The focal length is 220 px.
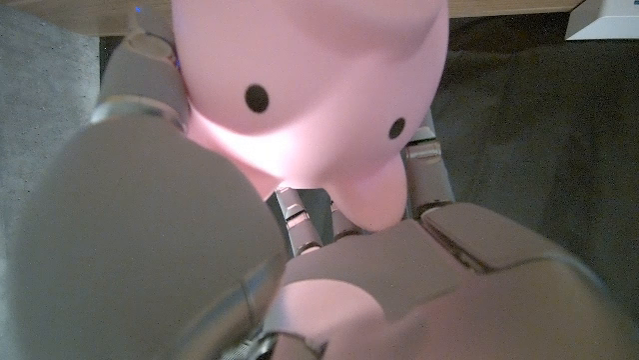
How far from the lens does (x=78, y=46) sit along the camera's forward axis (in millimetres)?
750

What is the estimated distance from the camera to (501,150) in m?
0.412

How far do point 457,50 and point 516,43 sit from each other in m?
0.092

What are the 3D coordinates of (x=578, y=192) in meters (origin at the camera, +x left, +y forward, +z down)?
(-0.449, 0.378, 0.010)

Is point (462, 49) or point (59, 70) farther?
point (59, 70)

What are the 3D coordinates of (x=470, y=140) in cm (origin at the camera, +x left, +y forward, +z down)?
(-30.1, 42.8, -8.0)

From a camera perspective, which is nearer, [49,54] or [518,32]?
[518,32]

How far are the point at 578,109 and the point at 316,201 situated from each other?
19.78 inches

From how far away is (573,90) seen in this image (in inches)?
14.74

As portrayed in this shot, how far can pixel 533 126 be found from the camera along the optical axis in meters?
0.394

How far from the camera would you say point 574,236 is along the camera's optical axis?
1.255 feet

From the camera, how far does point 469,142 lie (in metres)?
0.429

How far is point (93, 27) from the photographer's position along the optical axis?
0.671m

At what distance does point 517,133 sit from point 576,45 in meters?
0.150

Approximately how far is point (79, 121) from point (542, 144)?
4.153 feet

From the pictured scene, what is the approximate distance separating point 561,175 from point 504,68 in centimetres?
19.8

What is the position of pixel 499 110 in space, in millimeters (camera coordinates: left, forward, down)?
(-341, 409, -127)

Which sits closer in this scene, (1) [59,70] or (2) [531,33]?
(2) [531,33]

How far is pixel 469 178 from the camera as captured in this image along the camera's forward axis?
17.11 inches

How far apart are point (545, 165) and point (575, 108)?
0.309 ft

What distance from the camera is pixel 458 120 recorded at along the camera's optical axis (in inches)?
17.04
